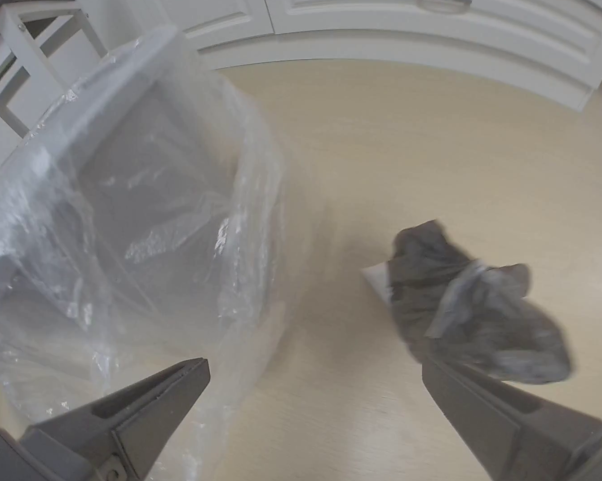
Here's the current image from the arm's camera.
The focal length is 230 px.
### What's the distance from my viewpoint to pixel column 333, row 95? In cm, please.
Estimated at 42.9 centimeters.

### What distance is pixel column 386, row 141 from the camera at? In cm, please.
Pixel column 386, row 141 sits about 34.0 centimeters away.

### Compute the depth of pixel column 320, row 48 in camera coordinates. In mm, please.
It's roughly 499 millimeters from the lens.

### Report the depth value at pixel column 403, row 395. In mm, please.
191 millimeters from the camera.

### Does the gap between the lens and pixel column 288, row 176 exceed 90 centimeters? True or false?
False.

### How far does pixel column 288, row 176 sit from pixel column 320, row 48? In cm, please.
42.9 centimeters or so.

